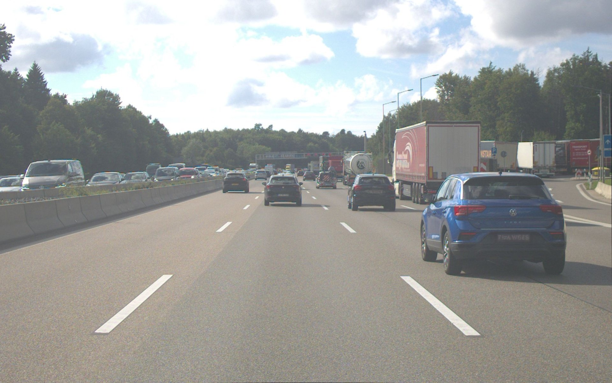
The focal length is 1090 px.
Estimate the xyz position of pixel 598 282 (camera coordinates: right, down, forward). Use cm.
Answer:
(410, 131, 1520)

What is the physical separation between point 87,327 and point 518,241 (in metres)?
6.29

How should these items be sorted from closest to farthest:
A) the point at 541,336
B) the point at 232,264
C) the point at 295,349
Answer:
the point at 295,349 → the point at 541,336 → the point at 232,264

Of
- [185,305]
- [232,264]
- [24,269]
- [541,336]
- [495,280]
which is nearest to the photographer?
[541,336]

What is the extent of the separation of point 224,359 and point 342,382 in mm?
1282

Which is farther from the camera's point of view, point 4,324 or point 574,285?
point 574,285

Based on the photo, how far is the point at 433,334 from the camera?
10.4 metres

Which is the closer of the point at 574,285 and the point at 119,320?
the point at 119,320

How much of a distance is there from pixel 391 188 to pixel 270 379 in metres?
34.9

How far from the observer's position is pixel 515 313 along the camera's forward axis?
1205cm

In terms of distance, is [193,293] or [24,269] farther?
[24,269]

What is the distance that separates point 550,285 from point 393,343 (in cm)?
557

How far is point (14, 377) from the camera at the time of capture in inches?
323

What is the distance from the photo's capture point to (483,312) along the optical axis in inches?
482

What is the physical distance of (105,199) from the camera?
35402mm

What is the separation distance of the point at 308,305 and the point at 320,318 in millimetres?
1175

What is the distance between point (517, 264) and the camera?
14531mm

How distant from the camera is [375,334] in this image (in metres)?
10.5

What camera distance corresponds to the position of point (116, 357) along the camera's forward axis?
9039 millimetres

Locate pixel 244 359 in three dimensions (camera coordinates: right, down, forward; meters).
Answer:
(-0.49, 1.41, 9.04)

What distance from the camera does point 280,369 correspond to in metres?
8.59

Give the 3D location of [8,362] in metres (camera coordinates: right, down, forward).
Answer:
(-2.38, 1.39, 8.78)

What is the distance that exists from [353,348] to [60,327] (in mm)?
2996
